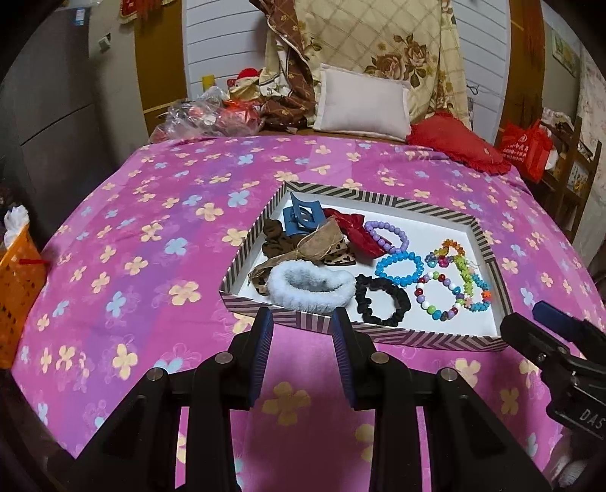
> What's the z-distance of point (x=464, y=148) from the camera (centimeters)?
59.9 cm
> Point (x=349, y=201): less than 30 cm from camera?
no
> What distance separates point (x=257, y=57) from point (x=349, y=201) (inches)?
39.6 in
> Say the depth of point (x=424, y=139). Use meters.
0.697 m
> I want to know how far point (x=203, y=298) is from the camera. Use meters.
0.248 m
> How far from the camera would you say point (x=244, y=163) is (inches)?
20.1 in
